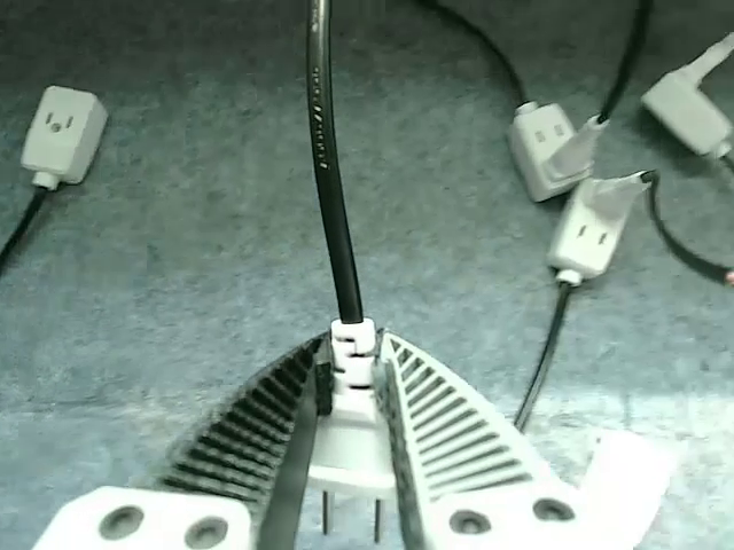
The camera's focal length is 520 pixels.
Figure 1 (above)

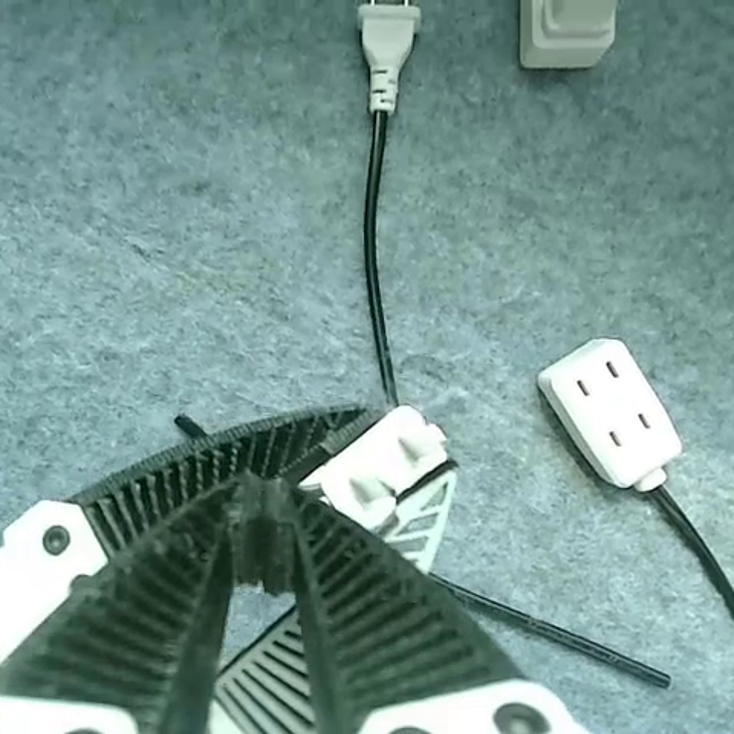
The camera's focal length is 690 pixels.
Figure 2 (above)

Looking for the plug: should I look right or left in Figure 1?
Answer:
left
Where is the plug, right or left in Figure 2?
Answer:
right
